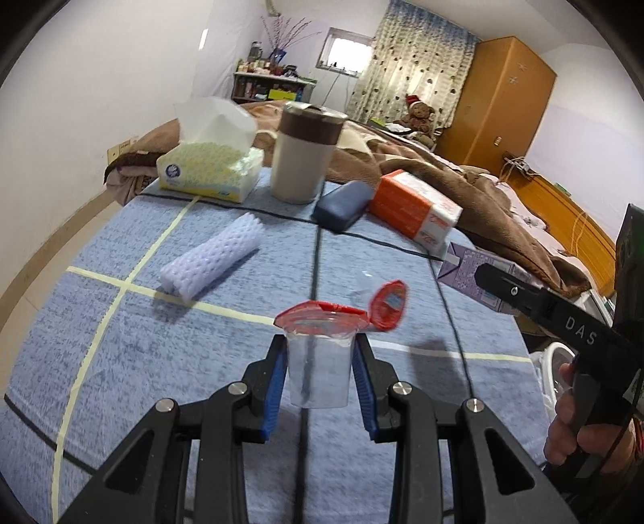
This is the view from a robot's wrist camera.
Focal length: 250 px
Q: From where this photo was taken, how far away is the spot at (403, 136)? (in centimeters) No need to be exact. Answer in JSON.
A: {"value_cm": 196}
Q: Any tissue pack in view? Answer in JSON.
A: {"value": true}
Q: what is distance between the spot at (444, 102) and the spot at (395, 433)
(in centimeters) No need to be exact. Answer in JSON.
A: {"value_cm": 282}
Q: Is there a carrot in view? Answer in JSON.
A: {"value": false}
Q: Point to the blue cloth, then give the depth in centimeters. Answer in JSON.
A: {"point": [181, 362], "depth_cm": 15}
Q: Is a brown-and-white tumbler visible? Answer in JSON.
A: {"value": true}
